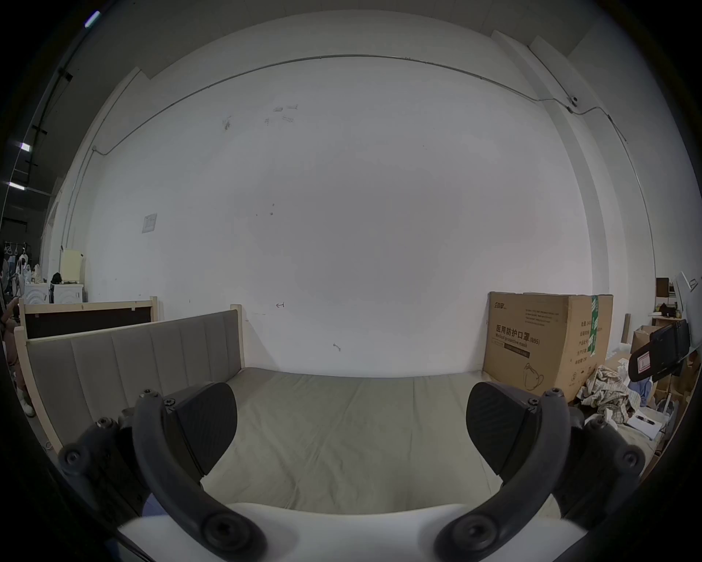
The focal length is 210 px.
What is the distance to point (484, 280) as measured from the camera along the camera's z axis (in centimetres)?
111.5

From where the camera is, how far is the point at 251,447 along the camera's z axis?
458mm

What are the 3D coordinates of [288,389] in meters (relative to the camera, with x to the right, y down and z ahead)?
(-0.310, 0.529, 0.902)

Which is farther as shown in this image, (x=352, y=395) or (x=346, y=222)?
(x=346, y=222)

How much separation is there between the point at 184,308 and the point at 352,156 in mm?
1573

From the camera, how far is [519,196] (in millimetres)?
1102

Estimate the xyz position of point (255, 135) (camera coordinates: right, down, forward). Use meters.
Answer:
(-0.728, -1.106, 1.199)

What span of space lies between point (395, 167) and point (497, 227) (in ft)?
2.530

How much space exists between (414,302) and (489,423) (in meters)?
1.111

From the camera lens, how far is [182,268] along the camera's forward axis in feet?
3.900

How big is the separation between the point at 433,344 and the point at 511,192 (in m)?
1.210

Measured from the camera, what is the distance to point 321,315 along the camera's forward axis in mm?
1147

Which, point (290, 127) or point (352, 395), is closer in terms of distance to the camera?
point (352, 395)

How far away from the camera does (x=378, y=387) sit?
0.973 m

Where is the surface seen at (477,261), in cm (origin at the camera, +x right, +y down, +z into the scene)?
(77.1, -12.5, 111.9)

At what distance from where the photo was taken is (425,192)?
114.0cm

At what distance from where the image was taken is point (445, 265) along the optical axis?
1128 mm

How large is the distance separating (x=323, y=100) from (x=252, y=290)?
150.6cm

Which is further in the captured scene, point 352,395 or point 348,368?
point 348,368

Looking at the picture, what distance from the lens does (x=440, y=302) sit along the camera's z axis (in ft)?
3.691

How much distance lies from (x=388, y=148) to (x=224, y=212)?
46.07 inches
